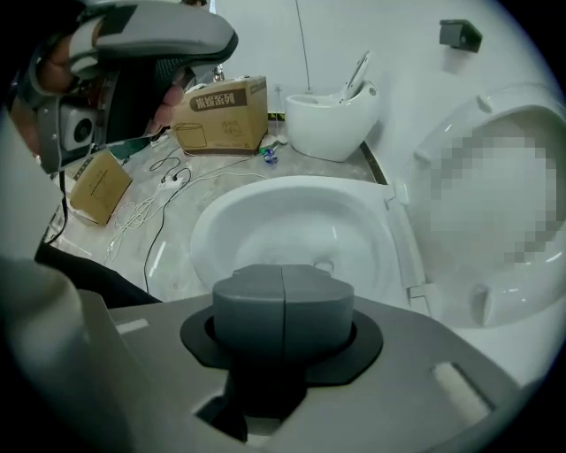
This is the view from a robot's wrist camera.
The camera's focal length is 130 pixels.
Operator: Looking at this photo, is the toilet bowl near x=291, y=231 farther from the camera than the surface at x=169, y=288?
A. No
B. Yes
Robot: A. No
